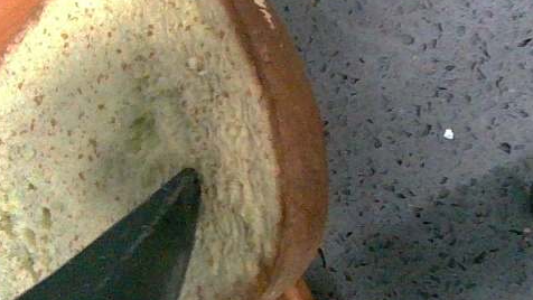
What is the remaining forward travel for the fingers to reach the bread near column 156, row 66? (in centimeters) 1.7 cm.
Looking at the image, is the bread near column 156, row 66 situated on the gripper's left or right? Left.
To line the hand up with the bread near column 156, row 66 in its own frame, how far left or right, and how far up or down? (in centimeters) Left 4.9 cm, then up 2.1 cm.
